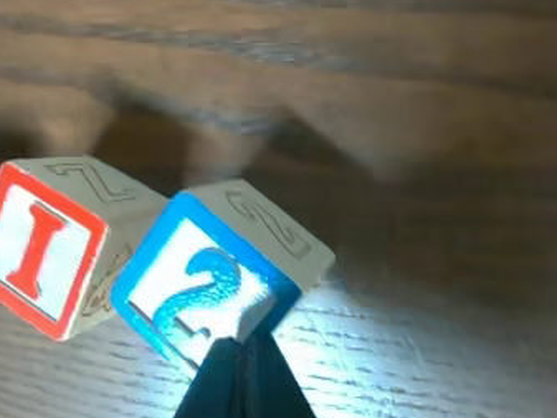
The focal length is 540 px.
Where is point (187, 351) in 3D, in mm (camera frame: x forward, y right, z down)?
(100, -17, 26)

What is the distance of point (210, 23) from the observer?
4.87 inches

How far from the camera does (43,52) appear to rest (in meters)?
0.138

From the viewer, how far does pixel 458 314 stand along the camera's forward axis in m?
0.116

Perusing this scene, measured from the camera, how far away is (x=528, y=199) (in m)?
0.109

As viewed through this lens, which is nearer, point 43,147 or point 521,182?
point 521,182

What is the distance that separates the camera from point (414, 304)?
11.8cm

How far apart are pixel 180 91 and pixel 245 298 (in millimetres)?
58

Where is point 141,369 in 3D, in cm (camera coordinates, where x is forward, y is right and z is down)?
(14.1, -3.6, 4.2)

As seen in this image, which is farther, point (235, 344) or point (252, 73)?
point (252, 73)

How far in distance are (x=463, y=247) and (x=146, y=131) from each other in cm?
7.8

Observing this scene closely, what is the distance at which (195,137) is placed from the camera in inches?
5.05

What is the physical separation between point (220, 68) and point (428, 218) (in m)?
0.058

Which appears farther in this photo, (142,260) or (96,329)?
(96,329)

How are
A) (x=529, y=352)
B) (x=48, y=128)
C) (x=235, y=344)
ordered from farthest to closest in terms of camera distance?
(x=48, y=128)
(x=529, y=352)
(x=235, y=344)

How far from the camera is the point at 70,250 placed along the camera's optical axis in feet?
0.349

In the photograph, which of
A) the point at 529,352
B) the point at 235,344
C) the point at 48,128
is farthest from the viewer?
the point at 48,128

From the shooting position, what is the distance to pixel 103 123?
0.136m

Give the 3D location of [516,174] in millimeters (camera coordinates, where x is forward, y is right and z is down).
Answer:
(109, 47, -7)

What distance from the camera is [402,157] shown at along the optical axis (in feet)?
0.378

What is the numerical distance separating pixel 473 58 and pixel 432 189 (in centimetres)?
2.7

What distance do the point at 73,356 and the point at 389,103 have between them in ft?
0.351
